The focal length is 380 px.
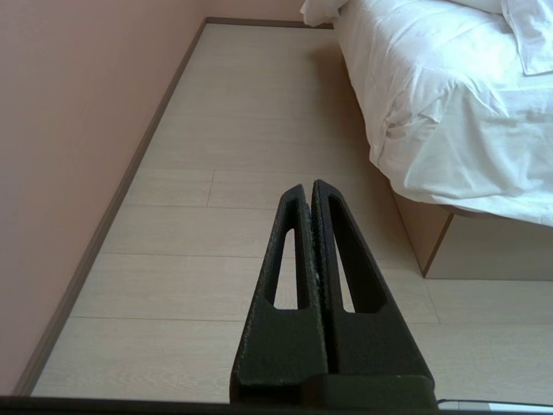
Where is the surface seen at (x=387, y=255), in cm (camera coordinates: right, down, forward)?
(30.8, 13.1, 103.1)

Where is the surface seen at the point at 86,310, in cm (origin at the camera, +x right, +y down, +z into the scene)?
(-44.4, 24.2, 87.0)

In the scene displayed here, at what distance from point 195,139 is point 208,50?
1.03 meters

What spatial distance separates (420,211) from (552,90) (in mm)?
433

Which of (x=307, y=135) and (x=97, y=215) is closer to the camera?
(x=97, y=215)

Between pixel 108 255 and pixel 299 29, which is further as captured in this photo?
pixel 299 29

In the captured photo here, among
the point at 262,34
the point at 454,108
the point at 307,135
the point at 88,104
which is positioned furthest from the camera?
the point at 262,34

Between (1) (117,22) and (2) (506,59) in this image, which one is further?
(1) (117,22)

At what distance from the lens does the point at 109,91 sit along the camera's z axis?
105.2 cm

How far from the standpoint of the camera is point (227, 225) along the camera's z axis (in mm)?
1095

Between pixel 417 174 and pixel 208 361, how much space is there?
578 mm

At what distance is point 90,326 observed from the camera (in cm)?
84.4

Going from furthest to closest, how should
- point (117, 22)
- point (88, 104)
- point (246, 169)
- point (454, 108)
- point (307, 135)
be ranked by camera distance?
point (307, 135), point (246, 169), point (117, 22), point (88, 104), point (454, 108)

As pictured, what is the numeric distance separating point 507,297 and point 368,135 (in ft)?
1.80

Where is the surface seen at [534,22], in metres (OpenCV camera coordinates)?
(0.456, -0.327, 0.658)

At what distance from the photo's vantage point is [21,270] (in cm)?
69.0

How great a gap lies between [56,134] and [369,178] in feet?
3.09

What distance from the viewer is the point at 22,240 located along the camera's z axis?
69.2 cm

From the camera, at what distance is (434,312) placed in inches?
35.43

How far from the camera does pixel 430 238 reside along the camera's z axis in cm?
92.6

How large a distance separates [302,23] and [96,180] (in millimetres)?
2131

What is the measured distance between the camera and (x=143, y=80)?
4.360ft

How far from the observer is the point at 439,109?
0.64 meters
